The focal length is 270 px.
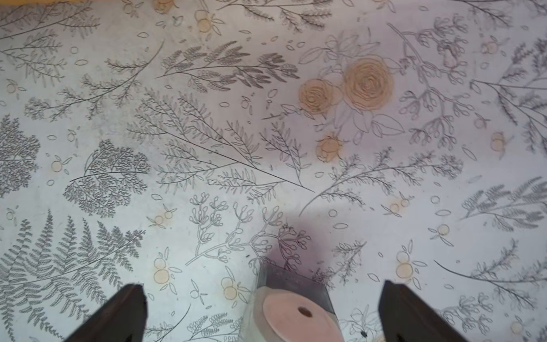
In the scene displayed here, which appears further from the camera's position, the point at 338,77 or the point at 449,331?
the point at 338,77

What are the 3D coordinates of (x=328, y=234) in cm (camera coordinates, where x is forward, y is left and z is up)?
(22.3, -4.3, -4.6)

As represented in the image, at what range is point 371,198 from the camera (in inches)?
8.69

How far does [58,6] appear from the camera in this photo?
20.8 cm

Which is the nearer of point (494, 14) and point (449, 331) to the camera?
point (449, 331)

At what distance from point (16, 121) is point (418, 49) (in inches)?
13.07

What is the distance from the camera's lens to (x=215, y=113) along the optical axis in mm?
215

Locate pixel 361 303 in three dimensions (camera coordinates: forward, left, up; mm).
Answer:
(227, -69, -96)

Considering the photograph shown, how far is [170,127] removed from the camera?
21.6cm

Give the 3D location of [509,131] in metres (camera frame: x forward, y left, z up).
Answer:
(0.216, -0.181, 0.029)

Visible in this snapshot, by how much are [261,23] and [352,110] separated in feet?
0.32

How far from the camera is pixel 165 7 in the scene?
208 millimetres

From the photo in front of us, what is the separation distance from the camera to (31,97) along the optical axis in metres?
0.21

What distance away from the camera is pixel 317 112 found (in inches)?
8.46

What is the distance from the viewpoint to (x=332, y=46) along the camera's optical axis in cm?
21.0

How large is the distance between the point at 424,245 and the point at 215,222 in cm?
16.4

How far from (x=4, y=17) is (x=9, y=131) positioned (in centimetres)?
8.9

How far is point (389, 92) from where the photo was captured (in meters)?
0.21

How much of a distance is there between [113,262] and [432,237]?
257mm

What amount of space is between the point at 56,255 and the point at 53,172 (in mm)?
65

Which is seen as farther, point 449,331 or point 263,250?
point 263,250
